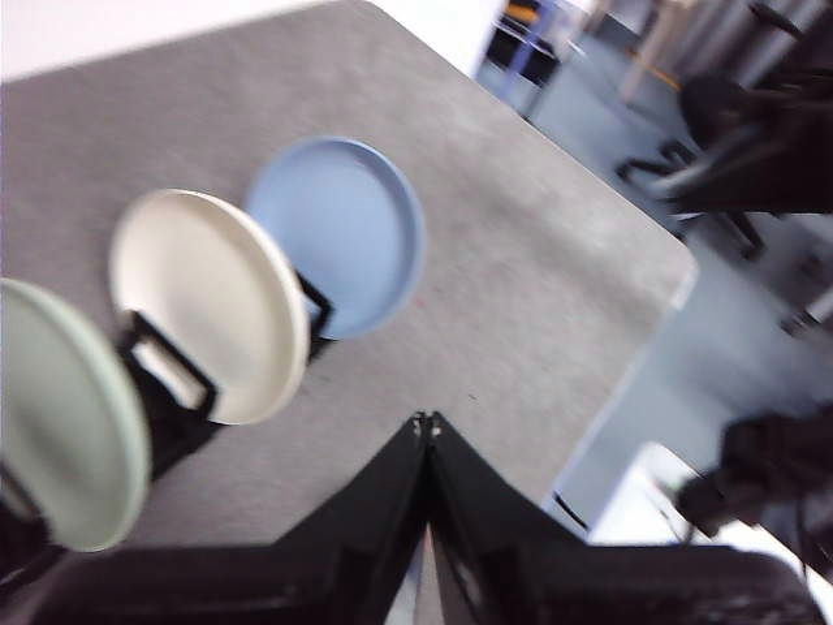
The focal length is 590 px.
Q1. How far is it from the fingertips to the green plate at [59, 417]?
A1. 14.5 in from the fingertips.

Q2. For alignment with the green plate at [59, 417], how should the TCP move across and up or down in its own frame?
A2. It's 9.8 in to the left and 5.3 in down.

